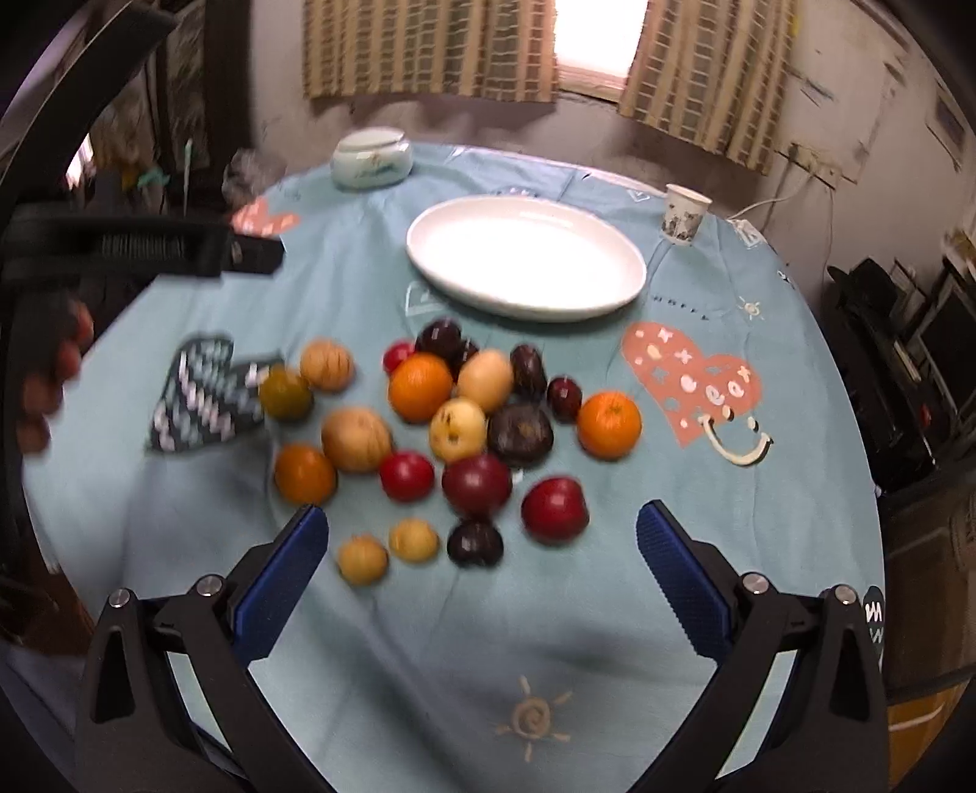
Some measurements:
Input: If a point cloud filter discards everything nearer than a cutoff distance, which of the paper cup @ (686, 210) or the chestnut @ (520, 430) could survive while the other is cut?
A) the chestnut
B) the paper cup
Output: B) the paper cup
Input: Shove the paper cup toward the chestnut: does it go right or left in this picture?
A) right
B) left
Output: B) left
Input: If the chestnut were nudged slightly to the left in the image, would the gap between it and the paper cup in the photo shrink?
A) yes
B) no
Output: B) no
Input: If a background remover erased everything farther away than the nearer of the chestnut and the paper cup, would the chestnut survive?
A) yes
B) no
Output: A) yes
